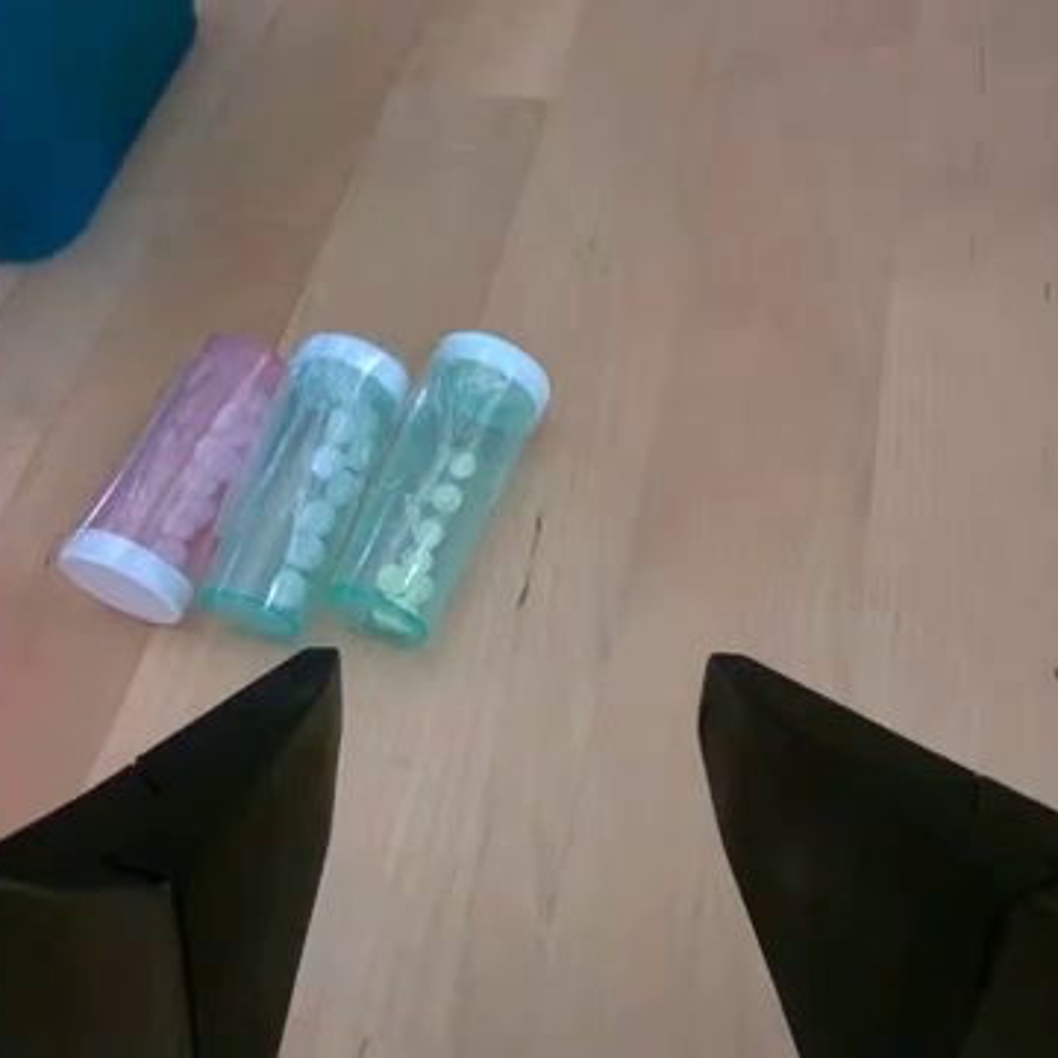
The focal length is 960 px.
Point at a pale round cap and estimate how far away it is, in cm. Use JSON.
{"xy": [119, 571], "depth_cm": 18.8}
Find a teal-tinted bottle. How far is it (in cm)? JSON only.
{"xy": [483, 395], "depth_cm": 20.0}
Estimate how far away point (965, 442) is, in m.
0.208
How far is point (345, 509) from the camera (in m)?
0.197
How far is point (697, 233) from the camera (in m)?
0.244
